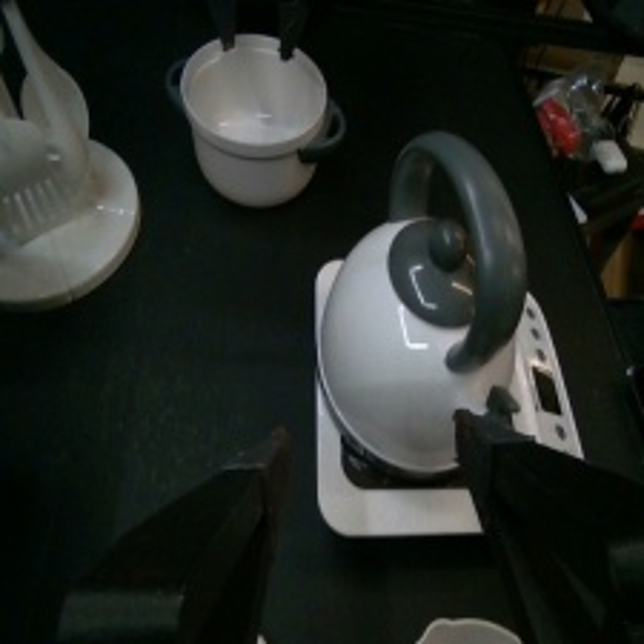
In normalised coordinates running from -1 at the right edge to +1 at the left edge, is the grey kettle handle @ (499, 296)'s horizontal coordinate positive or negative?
negative

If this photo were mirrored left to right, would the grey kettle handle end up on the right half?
no

